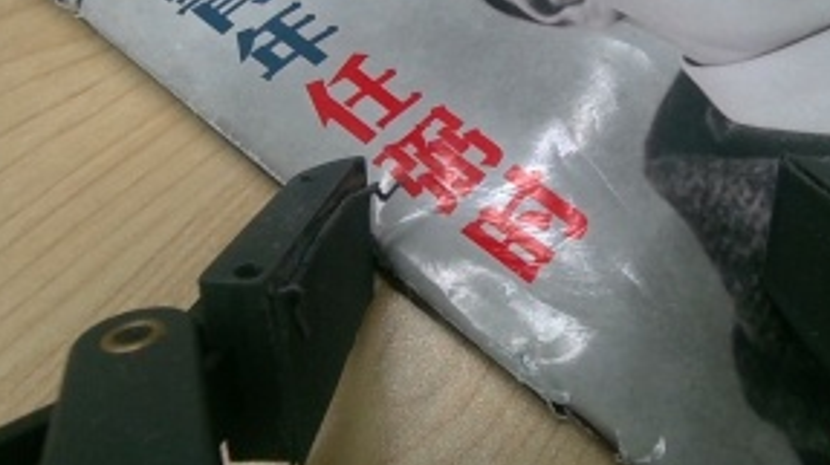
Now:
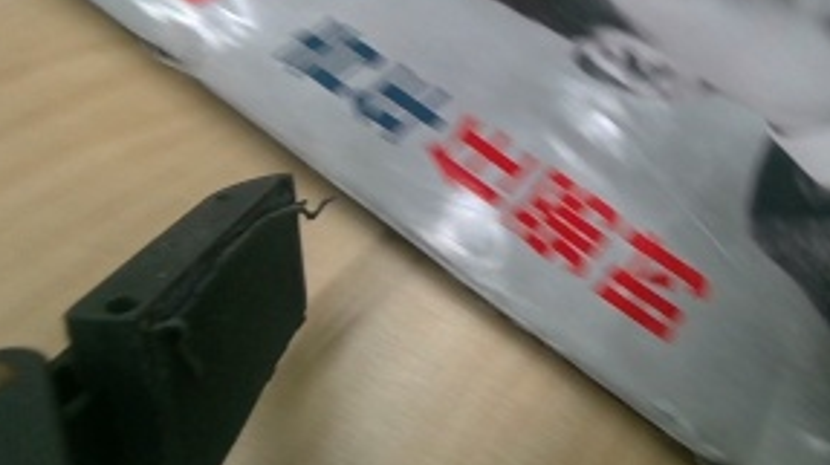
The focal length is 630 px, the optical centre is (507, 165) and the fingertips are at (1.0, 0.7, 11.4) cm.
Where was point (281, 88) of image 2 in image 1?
[166, 26]
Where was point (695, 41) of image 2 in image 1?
out of view
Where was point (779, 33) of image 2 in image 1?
out of view
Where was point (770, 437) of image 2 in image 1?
[622, 379]
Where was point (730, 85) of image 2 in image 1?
[648, 15]
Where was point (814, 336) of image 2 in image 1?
[694, 277]
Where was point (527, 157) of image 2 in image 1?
[411, 93]
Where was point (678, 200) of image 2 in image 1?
[569, 136]
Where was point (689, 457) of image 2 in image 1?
[542, 400]
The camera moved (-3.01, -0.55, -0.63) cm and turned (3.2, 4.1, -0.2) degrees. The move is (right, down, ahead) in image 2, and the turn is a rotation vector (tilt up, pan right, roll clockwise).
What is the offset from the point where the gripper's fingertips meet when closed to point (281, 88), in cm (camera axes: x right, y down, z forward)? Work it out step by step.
Same point in image 1: (166, 26)
Lens distortion: small
Corrected for the turn = (166, 26) rotated by (-3.2, -4.1, 0.2) degrees = (110, 56)
Shift in x = 110 - 281 = -171 px
Pixels from centre = 110 - 507 = -397 px
Depth = (focal length * move right - pixels from centre * move ahead) / shift = (630 * (-3.01) - (-397) * (-0.63)) / (-171) = (-1896.3 - 250.11) / (-171) = -2146.41 / (-171) = 12.6 cm
Right of the camera = (x - centre x) * depth / focal length = (281 - 507) * 12.6 / 630 = -4.5 cm
Down from the camera = (y - centre y) * depth / focal length = (88 - 165) * 12.6 / 630 = -1.5 cm
From the fingertips = (right, down, depth) - fingertips = (-4.5, -1.5, 12.6) - (1.0, 0.7, 11.4) = (-5.5, -2.2, 1.2) cm
Between the fingers? no
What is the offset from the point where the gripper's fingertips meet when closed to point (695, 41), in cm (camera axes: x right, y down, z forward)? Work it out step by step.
Same point in image 1: out of view, so can't triangulate
Estimated depth ~ 14.5 cm
Right of the camera = (x - centre x) * depth / focal length = (695 - 507) * 14.5 / 630 = 4.3 cm
Down from the camera = (y - centre y) * depth / focal length = (41 - 165) * 14.5 / 630 = -2.9 cm
From the fingertips = (right, down, depth) - fingertips = (4.3, -2.9, 14.5) - (1.0, 0.7, 11.4) = (3.3, -3.6, 3.1) cm
Between the fingers? no
